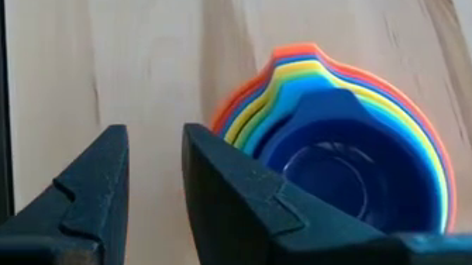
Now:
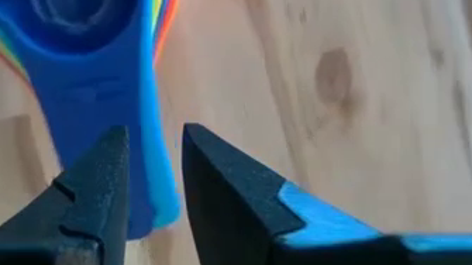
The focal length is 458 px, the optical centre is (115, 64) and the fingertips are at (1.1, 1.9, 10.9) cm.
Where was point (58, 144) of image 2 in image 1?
out of view
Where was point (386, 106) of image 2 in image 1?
out of view
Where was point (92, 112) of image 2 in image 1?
out of view
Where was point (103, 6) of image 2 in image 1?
[363, 210]
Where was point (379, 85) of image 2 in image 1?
out of view
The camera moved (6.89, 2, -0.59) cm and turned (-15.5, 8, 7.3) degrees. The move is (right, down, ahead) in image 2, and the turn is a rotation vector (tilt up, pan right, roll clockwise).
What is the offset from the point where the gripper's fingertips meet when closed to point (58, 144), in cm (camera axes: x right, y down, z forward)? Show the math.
In image 1: out of view, so can't triangulate
Estimated depth ≈ 17.0 cm
Right of the camera = (x − centre x) × depth ÷ focal length = (58 − 115) × 17.0 ÷ 458 = -2.1 cm
Down from the camera = (y − centre y) × depth ÷ focal length = (144 − 64) × 17.0 ÷ 458 = 3.0 cm
From the fingertips = (right, down, depth) − fingertips = (-2.1, 3.0, 17.0) − (1.1, 1.9, 10.9) = (-3.2, 1.1, 6.1) cm
Between the fingers? no
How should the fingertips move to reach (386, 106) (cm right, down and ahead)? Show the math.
In image 1: out of view, so can't triangulate
Estimated depth ≈ 22.3 cm
Right of the camera = (x − centre x) × depth ÷ focal length = (386 − 115) × 22.3 ÷ 458 = 13.2 cm
Down from the camera = (y − centre y) × depth ÷ focal length = (106 − 64) × 22.3 ÷ 458 = 2.0 cm
From the fingertips = (right, down, depth) − fingertips = (13.2, 2.0, 22.3) − (1.1, 1.9, 10.9) = (12.1, 0.1, 11.4) cm
Between the fingers? no
